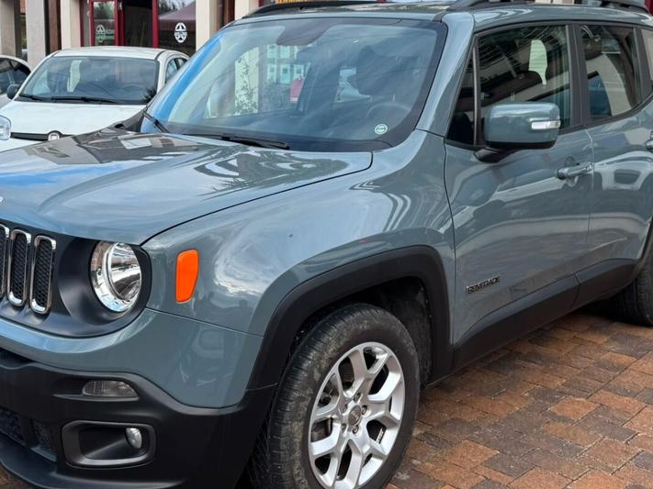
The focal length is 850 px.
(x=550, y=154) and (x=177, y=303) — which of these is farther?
(x=550, y=154)

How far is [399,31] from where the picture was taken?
11.3 ft

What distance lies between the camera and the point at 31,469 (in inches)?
99.6

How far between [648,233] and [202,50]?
252cm

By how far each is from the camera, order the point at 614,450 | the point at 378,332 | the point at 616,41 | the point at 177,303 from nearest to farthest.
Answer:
the point at 177,303 → the point at 378,332 → the point at 614,450 → the point at 616,41

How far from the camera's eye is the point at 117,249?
96.7 inches

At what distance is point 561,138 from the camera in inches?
149

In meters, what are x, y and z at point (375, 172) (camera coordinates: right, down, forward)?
(0.17, -0.25, 2.91)

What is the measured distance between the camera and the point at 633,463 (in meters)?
3.42

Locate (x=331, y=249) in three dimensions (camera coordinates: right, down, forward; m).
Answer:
(0.01, 0.01, 2.65)

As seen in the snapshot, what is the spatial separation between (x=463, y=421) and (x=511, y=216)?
95 centimetres

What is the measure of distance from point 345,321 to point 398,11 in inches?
59.2

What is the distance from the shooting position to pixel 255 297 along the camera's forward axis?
246 cm

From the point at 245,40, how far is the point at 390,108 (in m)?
1.03

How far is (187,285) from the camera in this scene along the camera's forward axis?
2.39m

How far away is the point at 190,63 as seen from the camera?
4.08 metres

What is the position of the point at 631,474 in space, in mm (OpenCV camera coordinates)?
(1170, 885, 3337)

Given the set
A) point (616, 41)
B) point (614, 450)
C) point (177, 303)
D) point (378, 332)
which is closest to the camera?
point (177, 303)

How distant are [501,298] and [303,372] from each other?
1166mm

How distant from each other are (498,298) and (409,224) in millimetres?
732

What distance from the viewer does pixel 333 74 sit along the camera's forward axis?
11.2ft
